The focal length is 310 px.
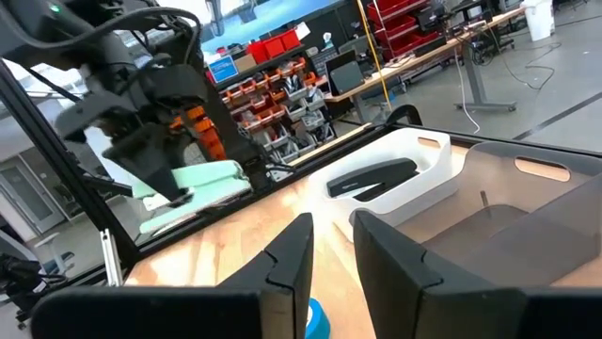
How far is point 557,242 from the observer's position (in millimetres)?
288

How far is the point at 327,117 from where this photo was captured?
8.854 ft

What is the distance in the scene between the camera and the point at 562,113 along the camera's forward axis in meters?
2.387

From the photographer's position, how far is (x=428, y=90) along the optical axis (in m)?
4.559

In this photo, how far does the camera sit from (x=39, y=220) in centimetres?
452.9

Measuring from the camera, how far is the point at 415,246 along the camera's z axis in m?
0.076

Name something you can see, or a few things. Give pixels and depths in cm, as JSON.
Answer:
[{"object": "black stapler", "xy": [372, 177], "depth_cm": 49.6}]

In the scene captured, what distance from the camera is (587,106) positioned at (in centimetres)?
231.6

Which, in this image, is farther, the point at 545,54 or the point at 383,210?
the point at 545,54

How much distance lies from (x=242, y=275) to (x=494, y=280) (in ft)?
0.985

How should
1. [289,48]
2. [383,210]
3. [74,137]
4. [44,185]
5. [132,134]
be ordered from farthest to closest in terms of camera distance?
[44,185]
[289,48]
[383,210]
[132,134]
[74,137]

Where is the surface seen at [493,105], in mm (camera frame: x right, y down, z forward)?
(1878, -647, 2977)

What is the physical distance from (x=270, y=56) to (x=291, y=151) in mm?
797

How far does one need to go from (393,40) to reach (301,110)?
209.9cm

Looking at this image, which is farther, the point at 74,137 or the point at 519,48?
the point at 519,48

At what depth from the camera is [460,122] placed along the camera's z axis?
3.002m

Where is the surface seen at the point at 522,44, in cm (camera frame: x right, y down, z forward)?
(326.9, -188.8, 448.4)

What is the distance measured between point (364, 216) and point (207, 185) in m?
0.245
